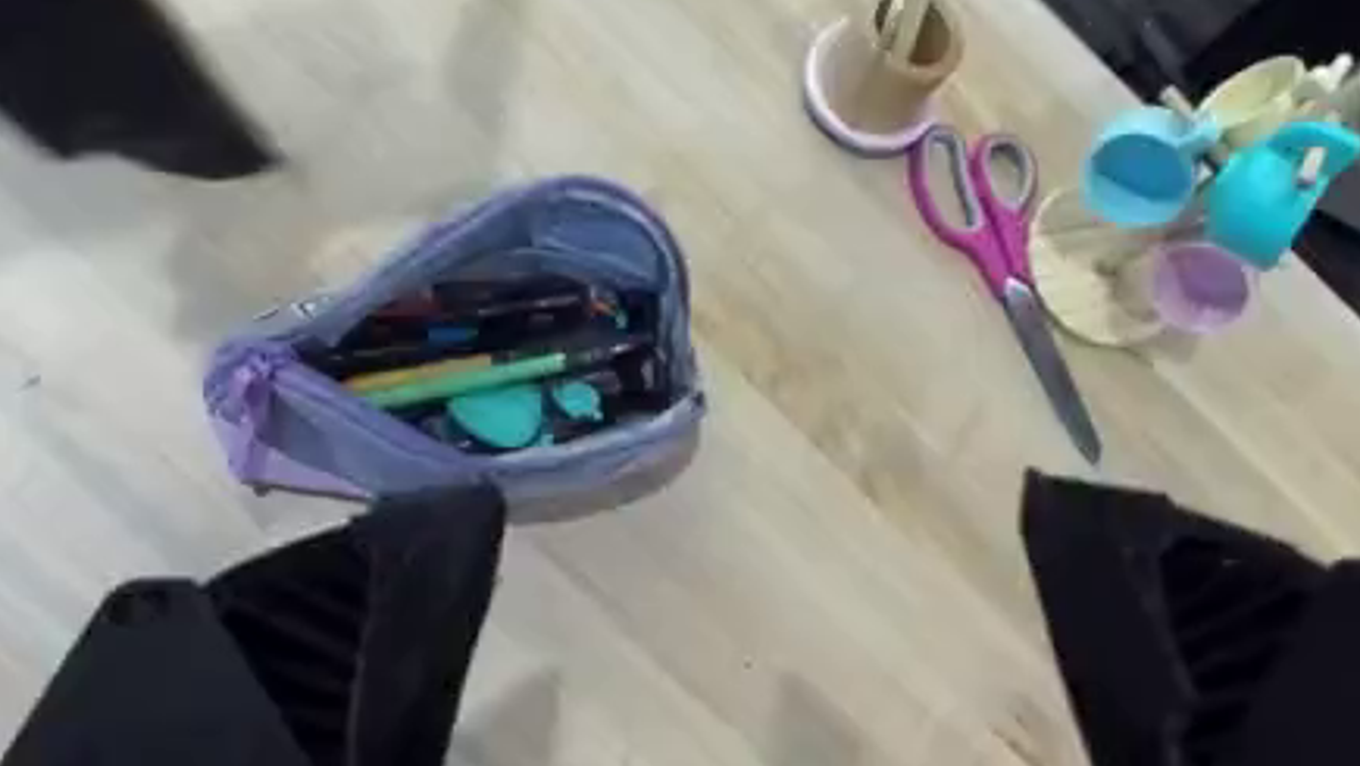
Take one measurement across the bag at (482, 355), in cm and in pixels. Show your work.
Actual size ≈ 21.0 cm
Edge pixels: (204, 396), (687, 325)
Size in the image = √((687 − 204)² + (396 − 325)²) = 488 px
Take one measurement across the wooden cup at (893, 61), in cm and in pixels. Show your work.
Actual size ≈ 5.5 cm
Edge pixels: (845, 28), (932, 88)
Size in the image = √((932 − 845)² + (88 − 28)²) = 106 px
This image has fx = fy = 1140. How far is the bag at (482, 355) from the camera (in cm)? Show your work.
Distance from the camera = focal length × actual size ÷ size in the image = 1140 × 21.0 ÷ 488 = 49.1 cm
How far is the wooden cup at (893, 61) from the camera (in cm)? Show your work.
Distance from the camera = focal length × actual size ÷ size in the image = 1140 × 5.5 ÷ 106 = 59.2 cm
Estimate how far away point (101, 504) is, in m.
0.50
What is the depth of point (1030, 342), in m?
0.64
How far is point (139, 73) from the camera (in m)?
0.26
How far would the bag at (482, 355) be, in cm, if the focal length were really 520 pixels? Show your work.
Distance from the camera = focal length × actual size ÷ size in the image = 520 × 21.0 ÷ 488 = 22.4 cm
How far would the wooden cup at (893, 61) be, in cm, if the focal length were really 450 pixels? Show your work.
Distance from the camera = focal length × actual size ÷ size in the image = 450 × 5.5 ÷ 106 = 23.3 cm
